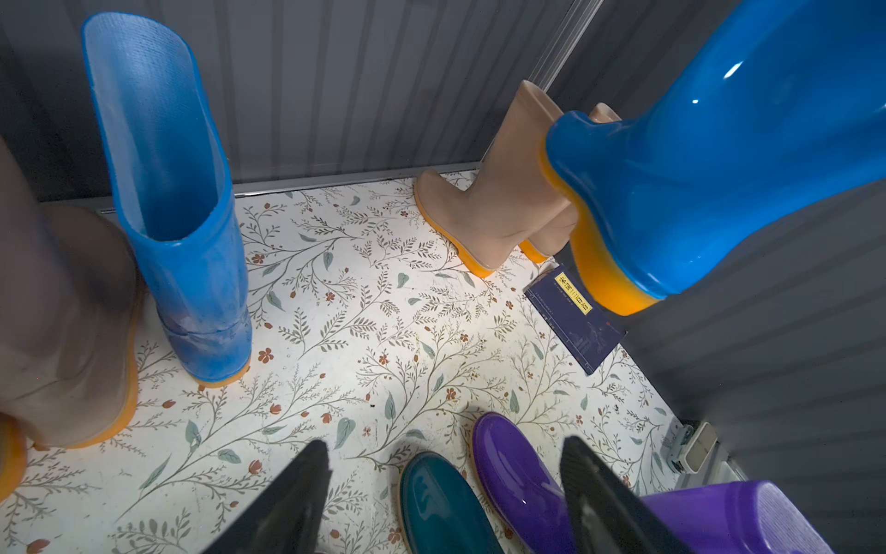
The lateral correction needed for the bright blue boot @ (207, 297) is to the left.
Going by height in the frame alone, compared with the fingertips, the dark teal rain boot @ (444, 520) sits lower.
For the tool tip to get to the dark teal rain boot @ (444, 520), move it 0.002 metres to the right, 0.260 metres down and 0.113 metres forward.
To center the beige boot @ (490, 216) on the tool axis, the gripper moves 0.079 metres to the right and 0.060 metres down.
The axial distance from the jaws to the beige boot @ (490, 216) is 0.432 metres.
